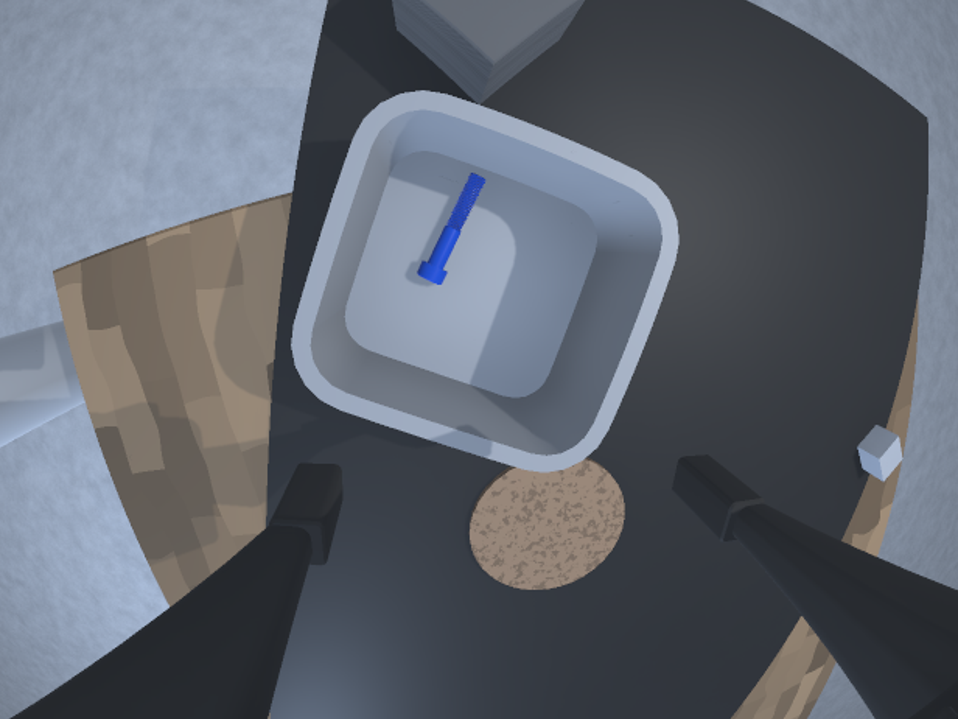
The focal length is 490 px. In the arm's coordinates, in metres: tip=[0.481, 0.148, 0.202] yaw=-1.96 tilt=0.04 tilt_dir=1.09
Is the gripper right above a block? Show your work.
Block: pixel (484, 30)
Where the gripper would land: (470, 351)
Error right in the image ≈ 0.001 m
Error up in the image ≈ 0.130 m
Image right, in the arm's axes = (cos(yaw), sin(yaw)) = (cos(-1.96), sin(-1.96)) = (-0.379, -0.925)
Image up, in the arm's axes = (-sin(yaw), cos(yaw)) = (0.925, -0.379)
Move = error right · image right + error up · image up = 0.001 · (-0.379, -0.925) + 0.130 · (0.925, -0.379) = (0.120, -0.050) m
Target = tip + move = (0.481, 0.148) + (0.120, -0.050) = (0.601, 0.098) m
Length of the move = √(0.120² + (-0.050)²) = 0.130 m
Lined up (within 0.02 m)? 0.130 ≥ 0.02, so no
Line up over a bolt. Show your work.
Bolt: pixel (451, 232)
Where the gripper would land: (470, 351)
Error right in the image ≈ -0.009 m
Error up in the image ≈ 0.055 m
Image right, in the arm's axes = (cos(yaw), sin(yaw)) = (cos(-1.96), sin(-1.96)) = (-0.379, -0.925)
Image up, in the arm's axes = (-sin(yaw), cos(yaw)) = (0.925, -0.379)
Move = error right · image right + error up · image up = -0.009 · (-0.379, -0.925) + 0.055 · (0.925, -0.379) = (0.054, -0.013) m
Target = tip + move = (0.481, 0.148) + (0.054, -0.013) = (0.535, 0.135) m
Length of the move = √(0.054² + (-0.013)²) = 0.056 m
Lined up before moving (within 0.02 m)? 0.056 ≥ 0.02, so no
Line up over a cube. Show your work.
Cube: pixel (881, 452)
Where the gripper would land: (470, 351)
Error right in the image ≈ 0.287 m
Error up in the image ≈ -0.059 m
Image right, in the arm's axes = (cos(yaw), sin(yaw)) = (cos(-1.96), sin(-1.96)) = (-0.379, -0.925)
Image up, in the arm's axes = (-sin(yaw), cos(yaw)) = (0.925, -0.379)
Move = error right · image right + error up · image up = 0.287 · (-0.379, -0.925) + (-0.059) · (0.925, -0.379) = (-0.163, -0.243) m
Target = tip + move = (0.481, 0.148) + (-0.163, -0.243) = (0.318, -0.095) m
Length of the move = √((-0.163)² + (-0.243)²) = 0.293 m
Lined up before moving (within 0.02 m)? 0.293 ≥ 0.02, so no
